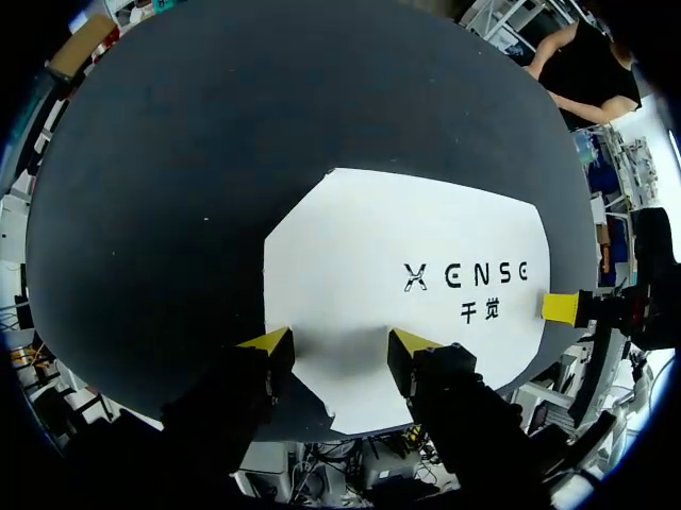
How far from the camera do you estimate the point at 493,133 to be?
0.662 ft

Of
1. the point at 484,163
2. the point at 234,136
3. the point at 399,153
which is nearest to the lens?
the point at 234,136

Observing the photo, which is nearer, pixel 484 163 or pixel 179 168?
pixel 179 168

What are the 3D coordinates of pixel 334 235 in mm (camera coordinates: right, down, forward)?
(-5, -10, 151)

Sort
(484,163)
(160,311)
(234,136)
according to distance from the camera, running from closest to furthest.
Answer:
(160,311) → (234,136) → (484,163)

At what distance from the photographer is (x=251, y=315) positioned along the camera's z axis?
13.7cm

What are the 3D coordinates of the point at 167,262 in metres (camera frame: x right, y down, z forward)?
(-0.128, 0.010, 0.128)

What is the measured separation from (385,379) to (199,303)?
146 mm

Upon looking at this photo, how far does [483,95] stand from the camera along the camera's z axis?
0.212 m

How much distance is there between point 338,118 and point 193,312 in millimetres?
187

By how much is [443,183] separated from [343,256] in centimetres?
10.8

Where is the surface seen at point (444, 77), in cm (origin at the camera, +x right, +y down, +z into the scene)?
(12.8, -21.8, 19.9)

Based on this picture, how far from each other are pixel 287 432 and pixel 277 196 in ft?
0.605

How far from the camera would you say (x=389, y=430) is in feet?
0.477

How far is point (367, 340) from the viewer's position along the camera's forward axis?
14.7 cm

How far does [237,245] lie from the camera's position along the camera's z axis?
14.0 cm

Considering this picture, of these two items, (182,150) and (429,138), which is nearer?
(182,150)

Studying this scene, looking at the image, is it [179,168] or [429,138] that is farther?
[429,138]

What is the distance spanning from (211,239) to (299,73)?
169mm

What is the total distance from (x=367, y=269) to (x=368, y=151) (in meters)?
0.092

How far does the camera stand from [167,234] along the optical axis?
0.130m

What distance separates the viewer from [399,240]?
0.522ft

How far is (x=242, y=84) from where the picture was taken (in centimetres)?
15.1
